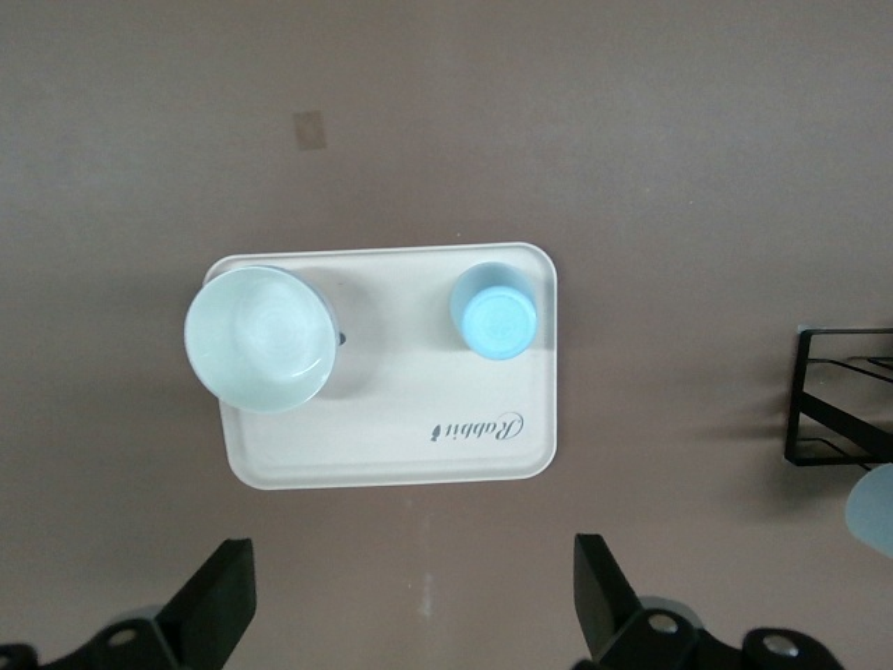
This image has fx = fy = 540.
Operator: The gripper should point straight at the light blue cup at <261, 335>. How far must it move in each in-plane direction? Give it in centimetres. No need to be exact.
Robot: Needs 15 cm to the left and 4 cm up to point at the light blue cup at <261, 335>.
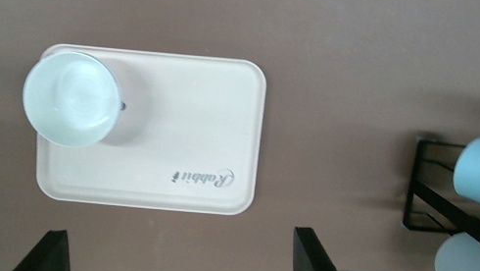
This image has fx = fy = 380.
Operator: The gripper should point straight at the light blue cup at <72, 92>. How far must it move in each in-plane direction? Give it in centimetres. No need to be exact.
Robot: Needs 17 cm to the left and 3 cm up to point at the light blue cup at <72, 92>.
